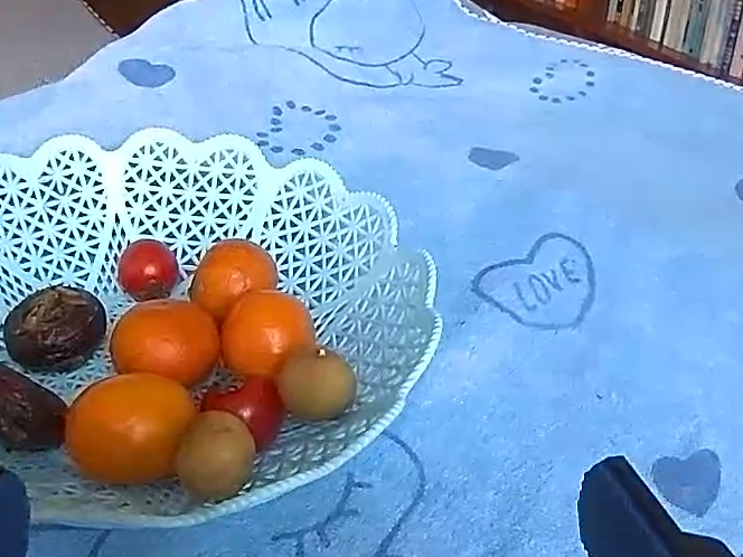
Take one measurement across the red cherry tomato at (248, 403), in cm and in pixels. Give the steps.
Physical size ≈ 2.3 cm
Edges: (224, 386), (280, 426)
Size in pixels = √((280 - 224)² + (426 - 386)²) = 69 px
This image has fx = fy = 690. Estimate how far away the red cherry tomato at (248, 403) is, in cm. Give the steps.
Distance = focal length · physical size / size in pixels = 690 · 2.3 / 69 = 23.0 cm
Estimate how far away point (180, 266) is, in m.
0.308
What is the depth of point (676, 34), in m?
1.370
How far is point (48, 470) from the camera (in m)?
0.209
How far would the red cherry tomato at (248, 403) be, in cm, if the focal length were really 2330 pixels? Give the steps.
Distance = focal length · physical size / size in pixels = 2330 · 2.3 / 69 = 77.7 cm
